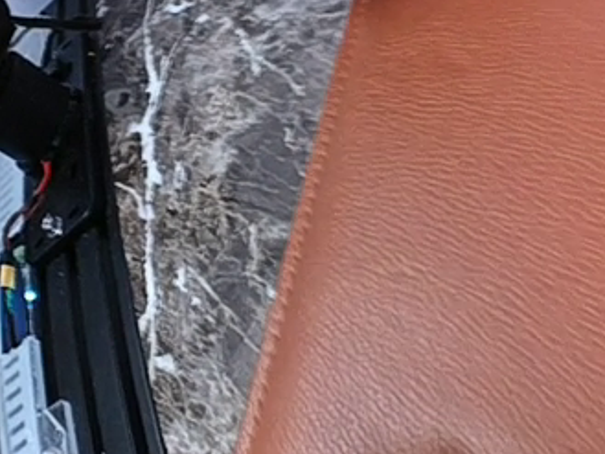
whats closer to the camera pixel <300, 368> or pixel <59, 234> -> Pixel <300, 368>.
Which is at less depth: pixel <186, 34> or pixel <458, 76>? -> Pixel <458, 76>.
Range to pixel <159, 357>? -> Roughly 29 centimetres.
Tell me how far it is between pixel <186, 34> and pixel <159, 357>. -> Roughly 21 centimetres.
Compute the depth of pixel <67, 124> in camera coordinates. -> Roughly 40 centimetres.
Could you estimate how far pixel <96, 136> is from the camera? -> Roughly 39 centimetres.
